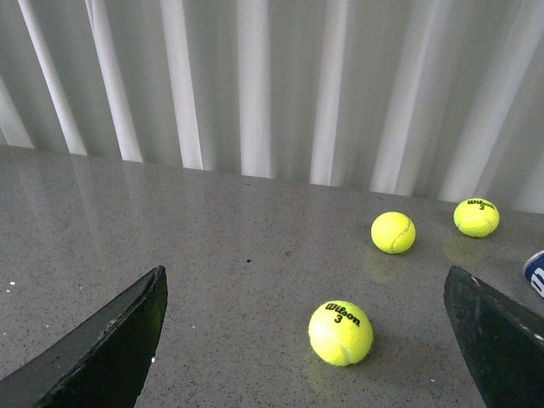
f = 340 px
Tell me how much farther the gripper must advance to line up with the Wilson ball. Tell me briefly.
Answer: Close to 16 cm.
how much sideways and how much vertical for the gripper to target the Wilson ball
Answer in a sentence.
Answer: That's 6 cm to the right and 22 cm down.
